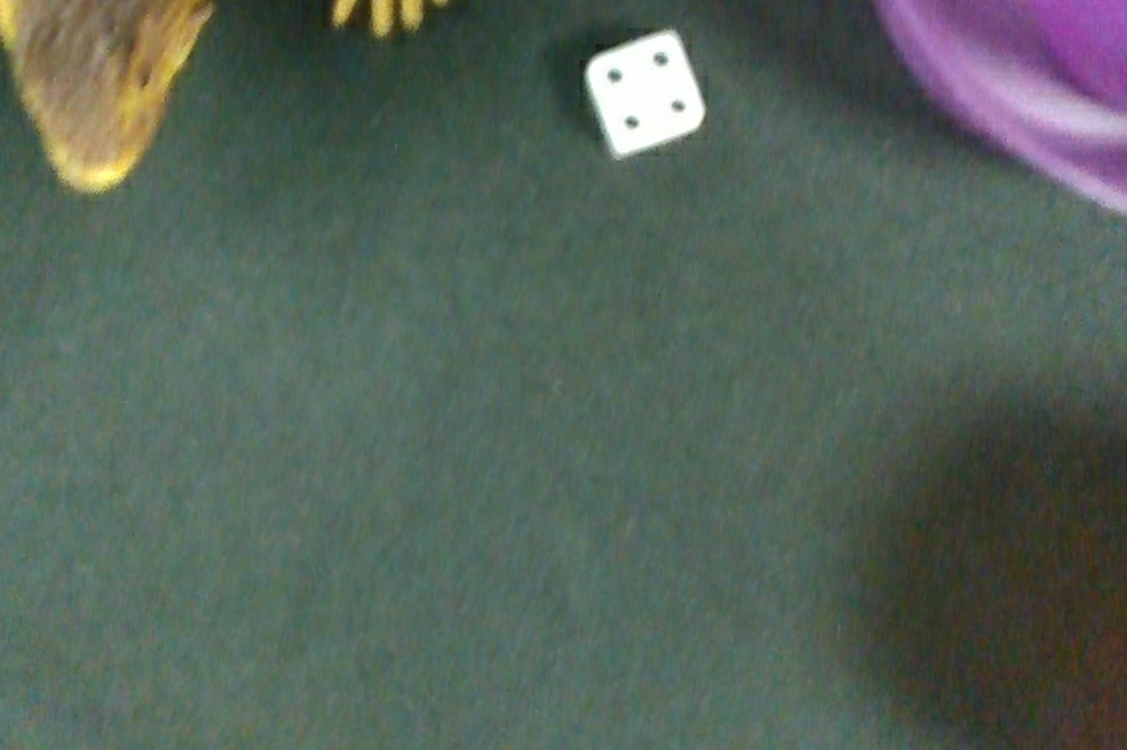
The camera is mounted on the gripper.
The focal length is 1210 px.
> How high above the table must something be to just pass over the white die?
Its top is 1.6 cm up.
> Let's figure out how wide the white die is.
Approximately 1.8 cm.
